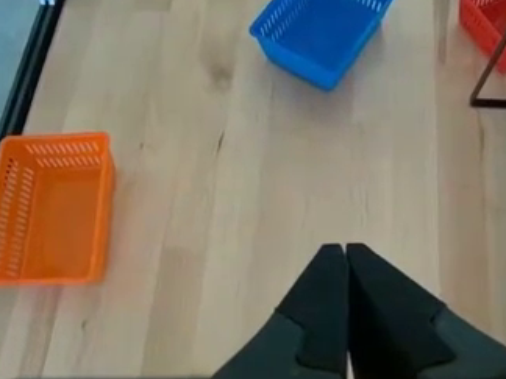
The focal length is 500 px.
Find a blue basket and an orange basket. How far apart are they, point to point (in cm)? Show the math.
Blue basket: at (314, 27), depth ≈ 61.3 cm
Orange basket: at (44, 245), depth ≈ 52.5 cm
Offset across the image ≈ 38.9 cm
Depth offset = 61.3 − 52.5 = 8.8 cm
Straight-line distance = √(offset across the image² + depth offset²) = √(38.9² + 8.8²) = 39.9 cm
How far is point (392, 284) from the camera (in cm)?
8.1
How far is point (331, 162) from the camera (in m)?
0.55
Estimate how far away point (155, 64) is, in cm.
60.8
